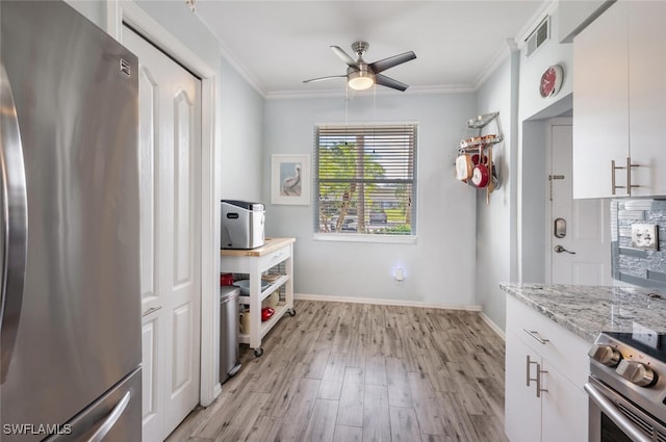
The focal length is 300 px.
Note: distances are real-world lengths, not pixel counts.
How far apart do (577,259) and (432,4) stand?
8.01 feet

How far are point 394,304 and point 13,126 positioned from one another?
3864 mm

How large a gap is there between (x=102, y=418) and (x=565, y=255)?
3.23 m

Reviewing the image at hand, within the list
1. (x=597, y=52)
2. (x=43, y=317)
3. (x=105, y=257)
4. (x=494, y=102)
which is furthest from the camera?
(x=494, y=102)

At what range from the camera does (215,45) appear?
6.56 feet

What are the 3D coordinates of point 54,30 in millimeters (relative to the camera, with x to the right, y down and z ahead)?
(-629, -430, 674)

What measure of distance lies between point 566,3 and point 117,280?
2.35m

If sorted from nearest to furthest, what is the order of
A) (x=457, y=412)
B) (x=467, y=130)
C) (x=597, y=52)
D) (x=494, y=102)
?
1. (x=597, y=52)
2. (x=457, y=412)
3. (x=494, y=102)
4. (x=467, y=130)

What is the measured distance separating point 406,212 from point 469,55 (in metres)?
1.87

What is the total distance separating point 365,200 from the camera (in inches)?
159

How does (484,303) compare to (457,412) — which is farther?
(484,303)

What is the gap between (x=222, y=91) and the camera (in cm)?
296

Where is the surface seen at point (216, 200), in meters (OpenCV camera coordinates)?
(-0.77, -0.14, 1.98)

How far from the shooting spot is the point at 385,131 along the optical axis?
3.96m

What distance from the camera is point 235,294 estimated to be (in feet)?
7.69

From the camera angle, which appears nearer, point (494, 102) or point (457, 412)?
point (457, 412)

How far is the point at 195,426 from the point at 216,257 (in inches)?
38.9

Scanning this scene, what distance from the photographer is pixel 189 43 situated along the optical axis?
172 cm

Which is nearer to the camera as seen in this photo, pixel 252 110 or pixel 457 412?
pixel 457 412

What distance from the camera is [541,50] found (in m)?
2.39

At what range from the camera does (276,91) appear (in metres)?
4.00

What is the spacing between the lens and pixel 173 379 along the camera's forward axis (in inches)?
66.9

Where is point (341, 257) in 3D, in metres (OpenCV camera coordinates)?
(0.12, 0.49, 4.03)
